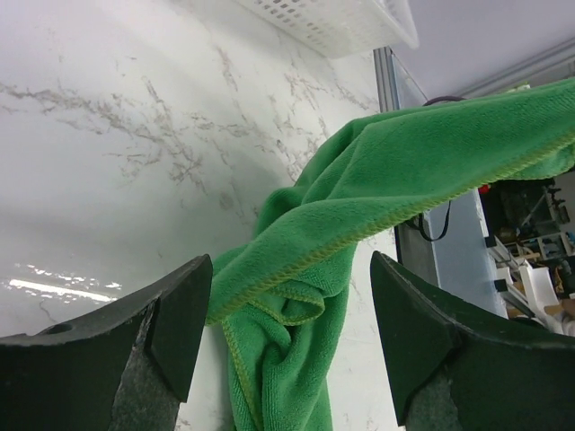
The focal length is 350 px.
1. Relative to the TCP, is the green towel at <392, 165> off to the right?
yep
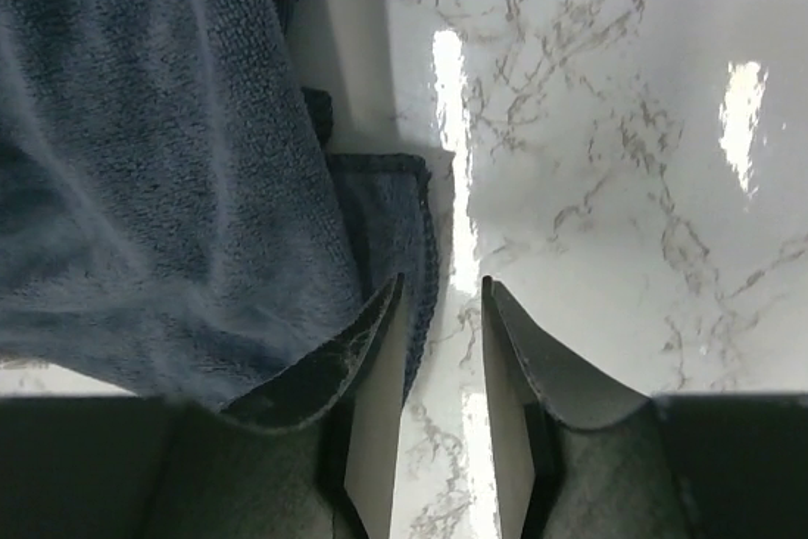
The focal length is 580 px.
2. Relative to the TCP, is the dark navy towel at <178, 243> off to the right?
nope
